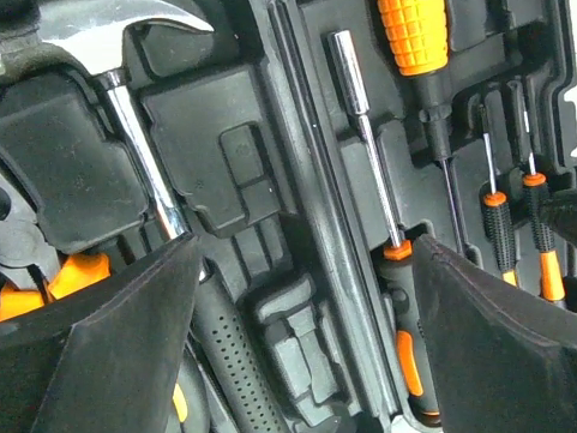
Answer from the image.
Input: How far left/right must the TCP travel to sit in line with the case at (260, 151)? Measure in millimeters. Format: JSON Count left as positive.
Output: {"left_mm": 17}
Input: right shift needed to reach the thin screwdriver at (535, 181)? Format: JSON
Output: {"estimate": true}
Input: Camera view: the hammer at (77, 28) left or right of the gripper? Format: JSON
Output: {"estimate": "left"}
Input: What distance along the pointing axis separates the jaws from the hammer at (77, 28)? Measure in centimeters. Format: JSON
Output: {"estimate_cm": 4.4}
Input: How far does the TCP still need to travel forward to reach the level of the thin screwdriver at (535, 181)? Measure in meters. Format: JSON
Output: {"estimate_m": 0.077}
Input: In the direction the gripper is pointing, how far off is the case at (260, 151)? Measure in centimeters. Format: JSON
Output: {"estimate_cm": 3.9}
